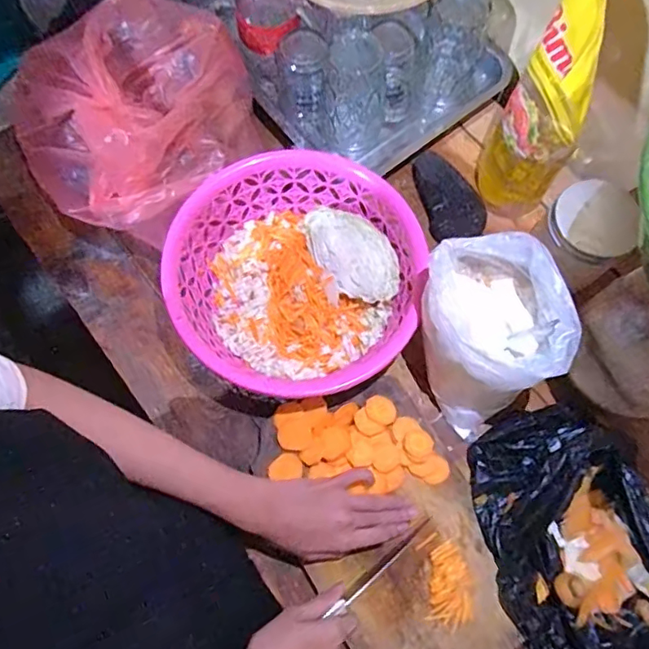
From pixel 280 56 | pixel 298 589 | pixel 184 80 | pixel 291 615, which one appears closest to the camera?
pixel 291 615

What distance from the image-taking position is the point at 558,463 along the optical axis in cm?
51.5

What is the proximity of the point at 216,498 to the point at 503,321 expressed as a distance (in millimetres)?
314

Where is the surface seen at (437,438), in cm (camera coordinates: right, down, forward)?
(11.7, 11.8, 56.5)

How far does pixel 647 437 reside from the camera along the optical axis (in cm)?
59.1

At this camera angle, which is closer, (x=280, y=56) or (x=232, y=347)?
(x=232, y=347)

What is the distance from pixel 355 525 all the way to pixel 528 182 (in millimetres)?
402

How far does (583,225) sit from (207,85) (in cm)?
42.2

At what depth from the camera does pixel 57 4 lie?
3.313 feet

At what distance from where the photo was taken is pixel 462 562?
0.52 m

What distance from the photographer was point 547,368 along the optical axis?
44.0 centimetres

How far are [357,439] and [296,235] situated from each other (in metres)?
0.24

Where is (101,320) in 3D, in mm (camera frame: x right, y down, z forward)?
(-254, -5, 622)

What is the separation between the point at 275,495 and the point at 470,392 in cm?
21.5

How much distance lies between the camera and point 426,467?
0.55m

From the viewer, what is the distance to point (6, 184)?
0.68m

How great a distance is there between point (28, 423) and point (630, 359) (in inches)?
19.69

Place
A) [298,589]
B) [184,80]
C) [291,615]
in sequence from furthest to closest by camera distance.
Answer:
[184,80], [298,589], [291,615]

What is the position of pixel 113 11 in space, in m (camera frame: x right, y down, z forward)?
(-0.240, -0.358, 0.623)

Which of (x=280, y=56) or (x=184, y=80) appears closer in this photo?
(x=184, y=80)

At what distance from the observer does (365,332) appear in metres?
0.58

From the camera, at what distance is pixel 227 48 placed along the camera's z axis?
2.108 ft
